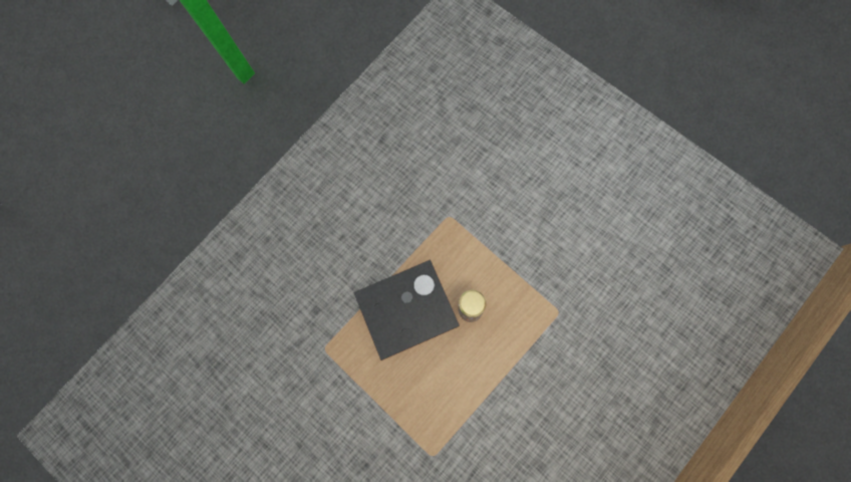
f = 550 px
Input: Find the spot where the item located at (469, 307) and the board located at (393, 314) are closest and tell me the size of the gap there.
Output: 0.9 cm
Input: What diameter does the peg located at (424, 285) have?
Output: 4.3 cm
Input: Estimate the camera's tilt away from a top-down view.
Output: 13°
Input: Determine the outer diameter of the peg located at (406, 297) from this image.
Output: 2.4 cm
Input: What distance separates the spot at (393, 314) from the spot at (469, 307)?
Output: 19.8 cm
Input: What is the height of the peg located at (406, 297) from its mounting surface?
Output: 0.8 cm
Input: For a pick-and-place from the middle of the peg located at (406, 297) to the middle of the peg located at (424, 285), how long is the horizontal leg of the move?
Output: 4.5 cm
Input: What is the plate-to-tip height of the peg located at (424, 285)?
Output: 0.7 cm
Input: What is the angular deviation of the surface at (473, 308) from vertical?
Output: 89°
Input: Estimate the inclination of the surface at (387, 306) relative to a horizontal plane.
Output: 2°
